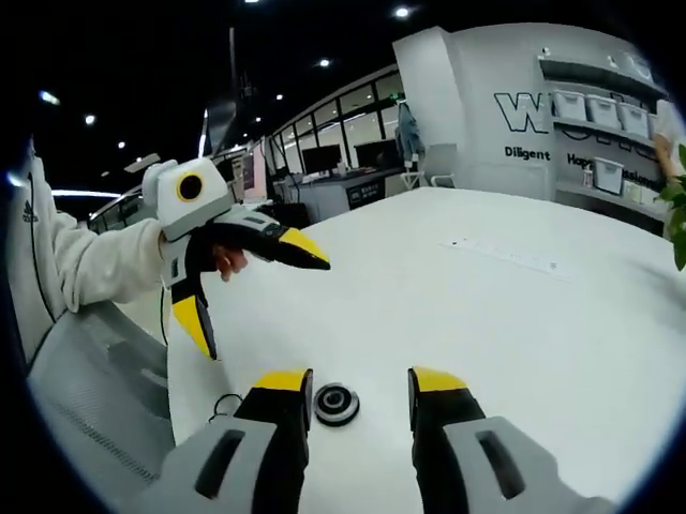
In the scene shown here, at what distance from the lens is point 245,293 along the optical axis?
0.42 meters

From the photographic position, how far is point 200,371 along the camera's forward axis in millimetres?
242

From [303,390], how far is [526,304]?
31.1 cm

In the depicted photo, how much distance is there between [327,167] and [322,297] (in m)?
2.62

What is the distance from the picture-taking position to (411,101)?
198.1 centimetres

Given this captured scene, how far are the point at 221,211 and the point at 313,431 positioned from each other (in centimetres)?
22.8

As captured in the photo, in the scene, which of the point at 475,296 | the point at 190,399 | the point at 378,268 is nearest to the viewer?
the point at 190,399

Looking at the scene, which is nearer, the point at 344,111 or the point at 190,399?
the point at 190,399

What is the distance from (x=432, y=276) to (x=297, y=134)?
5392 mm

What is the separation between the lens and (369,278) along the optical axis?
1.293ft

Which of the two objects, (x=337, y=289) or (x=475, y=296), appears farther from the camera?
(x=337, y=289)

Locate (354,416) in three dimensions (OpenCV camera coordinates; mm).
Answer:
(0, 141, 175)

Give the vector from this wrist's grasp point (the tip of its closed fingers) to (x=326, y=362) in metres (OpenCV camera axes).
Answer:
(-0.036, 0.053, 0.118)

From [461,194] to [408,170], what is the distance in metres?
1.65

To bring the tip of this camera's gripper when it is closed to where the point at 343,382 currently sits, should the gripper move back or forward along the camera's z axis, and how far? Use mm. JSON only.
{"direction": "forward", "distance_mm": 89}

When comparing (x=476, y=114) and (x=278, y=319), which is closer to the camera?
(x=278, y=319)

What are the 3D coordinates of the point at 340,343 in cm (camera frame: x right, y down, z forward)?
(-1.7, 10.0, 26.9)

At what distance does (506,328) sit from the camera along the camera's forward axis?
0.740ft

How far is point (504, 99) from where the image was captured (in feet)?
4.61

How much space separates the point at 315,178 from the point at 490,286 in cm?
270.4

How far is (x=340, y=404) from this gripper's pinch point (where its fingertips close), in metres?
0.08

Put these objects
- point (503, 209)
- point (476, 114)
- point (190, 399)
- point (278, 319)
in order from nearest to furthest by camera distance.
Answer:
point (190, 399), point (278, 319), point (503, 209), point (476, 114)

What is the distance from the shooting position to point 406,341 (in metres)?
0.25

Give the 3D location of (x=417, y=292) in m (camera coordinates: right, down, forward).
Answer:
(0.096, 0.045, 0.333)

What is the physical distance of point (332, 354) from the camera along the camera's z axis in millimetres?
253

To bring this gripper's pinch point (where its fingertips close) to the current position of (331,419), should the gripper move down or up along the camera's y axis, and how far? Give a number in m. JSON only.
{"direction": "down", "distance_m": 0.073}

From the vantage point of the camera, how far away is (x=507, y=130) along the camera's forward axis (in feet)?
5.18
